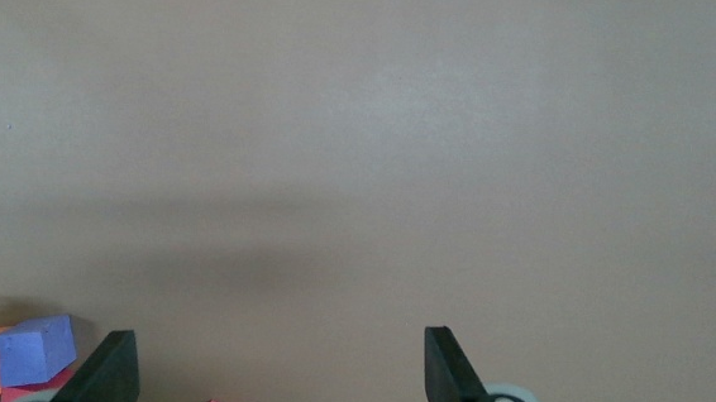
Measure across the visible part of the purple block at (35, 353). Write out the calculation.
Real size ≈ 7.3 cm
Edges: (31, 320), (39, 382)
Size in the image = √((39 − 31)² + (382 − 320)²) = 63 px
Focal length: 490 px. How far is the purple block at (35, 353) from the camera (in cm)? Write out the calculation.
Depth = focal length × real size ÷ size in the image = 490 × 7.3 ÷ 63 = 56.8 cm
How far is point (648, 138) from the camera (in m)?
0.584
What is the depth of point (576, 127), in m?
0.588
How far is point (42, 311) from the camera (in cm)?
62.8
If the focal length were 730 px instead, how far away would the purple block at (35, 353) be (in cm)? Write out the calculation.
Depth = focal length × real size ÷ size in the image = 730 × 7.3 ÷ 63 = 84.6 cm
